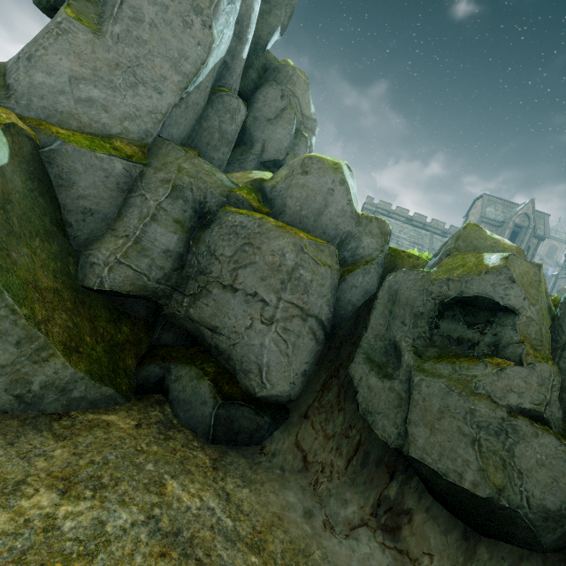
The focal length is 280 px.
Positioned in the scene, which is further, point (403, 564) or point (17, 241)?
point (17, 241)

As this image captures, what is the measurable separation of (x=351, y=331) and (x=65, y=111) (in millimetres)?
10123

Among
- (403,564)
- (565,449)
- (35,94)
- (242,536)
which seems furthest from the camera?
(35,94)

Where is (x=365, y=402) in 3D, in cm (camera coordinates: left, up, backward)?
(-199, -288, -680)

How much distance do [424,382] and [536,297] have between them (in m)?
2.65

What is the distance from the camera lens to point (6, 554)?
3555 mm

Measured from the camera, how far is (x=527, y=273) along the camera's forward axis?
18.2 ft

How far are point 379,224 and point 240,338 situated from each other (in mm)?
5855

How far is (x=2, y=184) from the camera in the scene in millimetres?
5812

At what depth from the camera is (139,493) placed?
5.05m

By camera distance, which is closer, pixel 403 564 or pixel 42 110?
pixel 403 564

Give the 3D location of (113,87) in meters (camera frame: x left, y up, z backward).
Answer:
(4.90, 5.66, -8.18)

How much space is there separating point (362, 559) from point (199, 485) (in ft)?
11.4

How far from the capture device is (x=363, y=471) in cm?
680

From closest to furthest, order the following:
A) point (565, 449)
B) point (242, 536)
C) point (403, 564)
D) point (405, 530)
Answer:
point (565, 449), point (242, 536), point (403, 564), point (405, 530)

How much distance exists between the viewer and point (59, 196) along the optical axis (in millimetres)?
7207

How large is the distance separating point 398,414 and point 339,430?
2.13 metres

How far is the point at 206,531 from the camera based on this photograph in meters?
4.88

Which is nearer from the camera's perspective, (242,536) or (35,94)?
(242,536)

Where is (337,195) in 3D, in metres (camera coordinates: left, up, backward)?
(-1.73, 2.77, -9.01)

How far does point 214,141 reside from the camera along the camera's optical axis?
1198 centimetres

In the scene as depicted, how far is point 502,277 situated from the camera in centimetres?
538

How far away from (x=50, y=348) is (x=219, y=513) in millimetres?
4726
